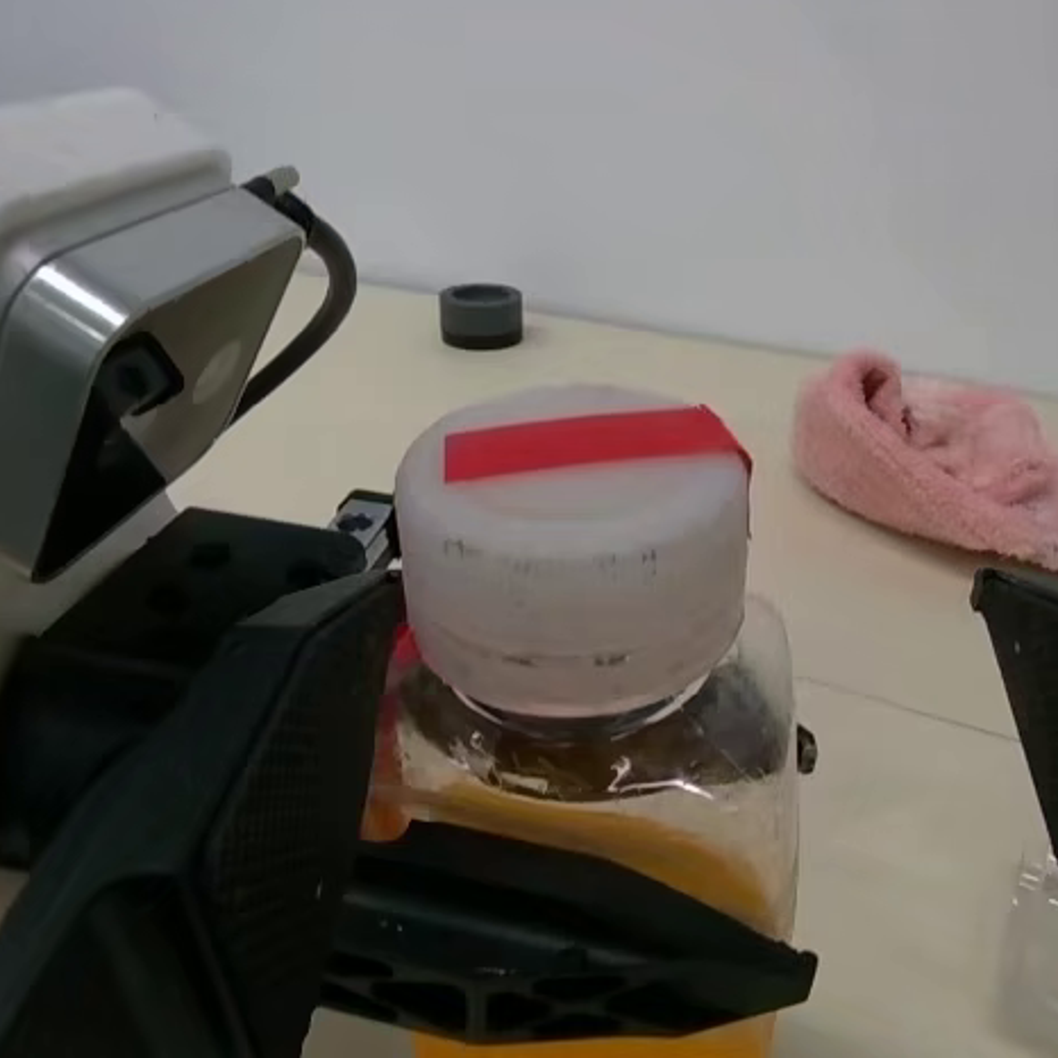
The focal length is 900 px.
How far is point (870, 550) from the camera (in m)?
0.431
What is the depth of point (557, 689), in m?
0.095
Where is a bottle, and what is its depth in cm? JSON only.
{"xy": [593, 684], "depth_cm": 9.6}
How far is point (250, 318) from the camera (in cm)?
11.1
